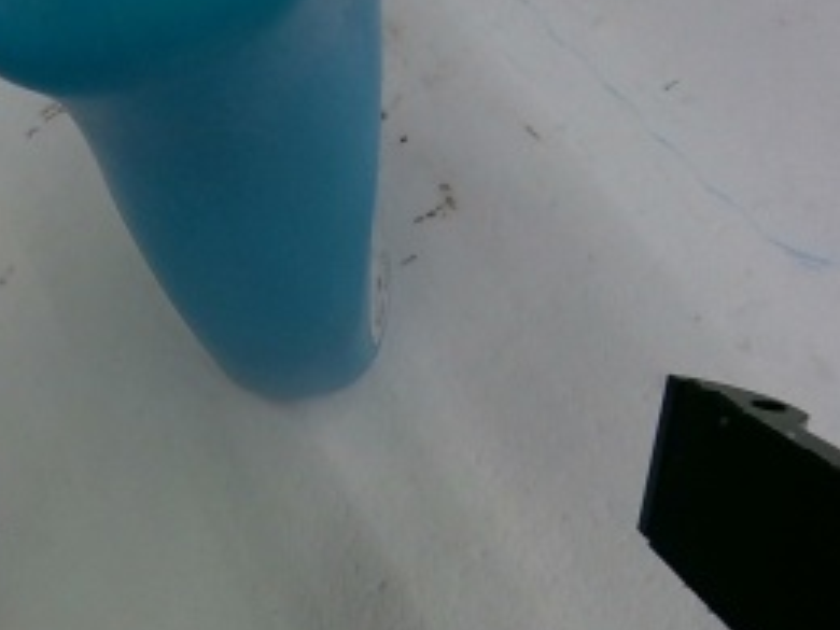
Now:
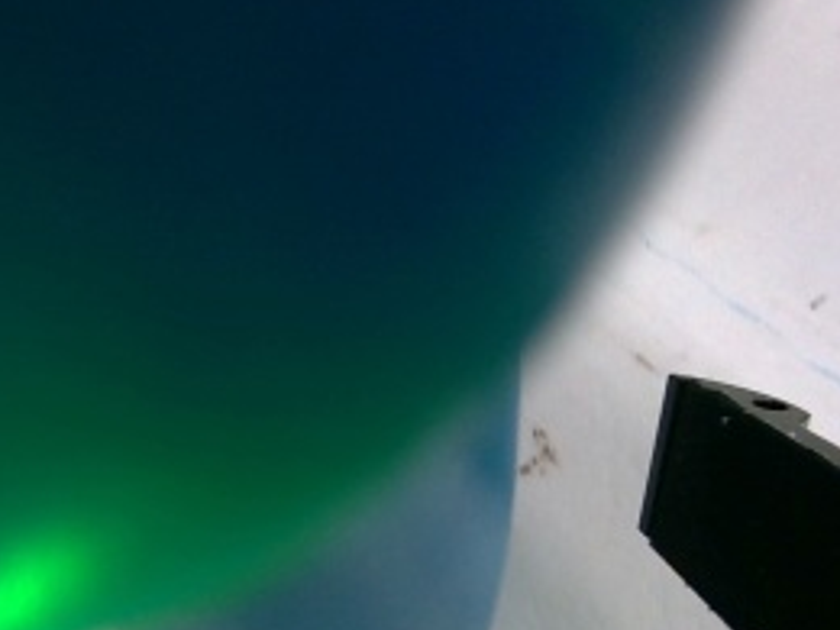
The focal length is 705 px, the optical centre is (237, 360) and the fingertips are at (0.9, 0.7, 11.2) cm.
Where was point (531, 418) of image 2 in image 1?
[440, 175]
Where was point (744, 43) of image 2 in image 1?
out of view
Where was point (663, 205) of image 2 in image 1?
out of view
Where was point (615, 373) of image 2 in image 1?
[506, 138]
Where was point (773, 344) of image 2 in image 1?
[631, 119]
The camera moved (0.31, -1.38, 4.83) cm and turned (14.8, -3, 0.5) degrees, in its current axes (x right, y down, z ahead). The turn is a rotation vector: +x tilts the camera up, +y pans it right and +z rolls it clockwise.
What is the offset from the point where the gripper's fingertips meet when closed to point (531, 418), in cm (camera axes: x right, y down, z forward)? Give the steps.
Match in image 1: (440, 175)
Lens distortion: small
With the camera's turn undone = (440, 175) rotated by (-14.8, 3, -0.5) degrees = (472, 358)
Shift in y = 358 - 418 = -60 px
Pixels from centre = 358 - 360 = -2 px
Depth = (focal length * move down - pixels from centre * move ahead) / shift = (705 * (-1.38) - (-2) * 4.83) / (-60) = (-972.9 - (-9.66)) / (-60) = -963.24 / (-60) = 16.1 cm
Right of the camera = (x - centre x) * depth / focal length = (531 - 237) * 16.1 / 705 = 6.7 cm
Down from the camera = (y - centre y) * depth / focal length = (418 - 360) * 16.1 / 705 = 1.3 cm
From the fingertips = (right, down, depth) - fingertips = (6.7, 1.3, 16.1) - (0.9, 0.7, 11.2) = (5.8, 0.6, 4.9) cm
Between the fingers? no
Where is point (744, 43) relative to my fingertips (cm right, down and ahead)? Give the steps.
Match in image 1: out of view, so can't triangulate
Estimated depth: about 19.5 cm
Right of the camera: about 14.2 cm
Down from the camera: about -8.9 cm
From the fingertips = (right, down, depth) - fingertips = (14.2, -8.9, 19.5) - (0.9, 0.7, 11.2) = (13.3, -9.6, 8.3) cm
Between the fingers? no
